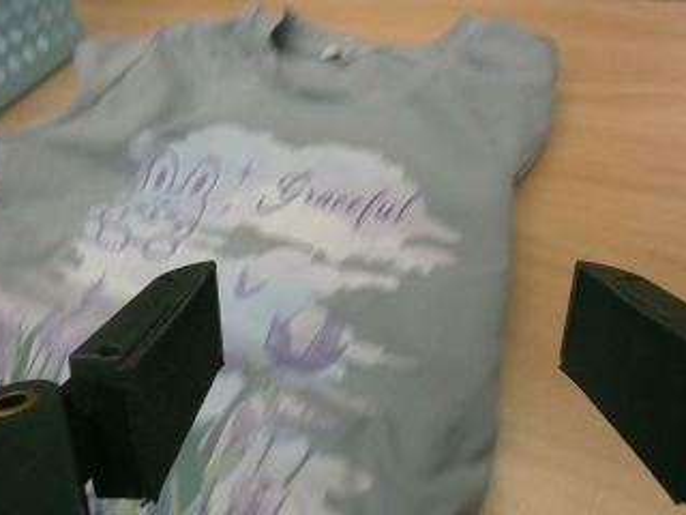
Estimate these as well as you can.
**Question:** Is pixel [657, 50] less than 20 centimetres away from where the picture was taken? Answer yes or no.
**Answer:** no

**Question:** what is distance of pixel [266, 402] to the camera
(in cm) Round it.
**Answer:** 18

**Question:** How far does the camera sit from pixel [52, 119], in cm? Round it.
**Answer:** 32

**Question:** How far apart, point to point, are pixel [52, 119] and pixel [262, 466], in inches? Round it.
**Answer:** 11

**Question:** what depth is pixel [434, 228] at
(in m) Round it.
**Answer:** 0.21

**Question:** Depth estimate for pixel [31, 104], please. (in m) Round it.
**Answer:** 0.37

